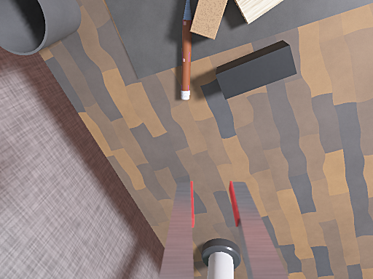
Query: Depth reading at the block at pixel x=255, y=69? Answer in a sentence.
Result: The distance between the lens and the block at pixel x=255, y=69 is 33.3 centimetres.
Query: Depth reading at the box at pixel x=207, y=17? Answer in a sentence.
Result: The distance between the lens and the box at pixel x=207, y=17 is 31.5 centimetres.
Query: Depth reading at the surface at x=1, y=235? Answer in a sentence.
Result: The distance between the lens and the surface at x=1, y=235 is 48.9 centimetres.
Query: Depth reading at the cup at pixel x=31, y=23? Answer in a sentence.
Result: The distance between the lens and the cup at pixel x=31, y=23 is 36.0 centimetres.
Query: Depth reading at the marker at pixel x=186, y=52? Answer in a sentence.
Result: The distance between the lens and the marker at pixel x=186, y=52 is 36.6 centimetres.
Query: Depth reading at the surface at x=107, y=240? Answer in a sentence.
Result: The distance between the lens and the surface at x=107, y=240 is 75.0 centimetres.
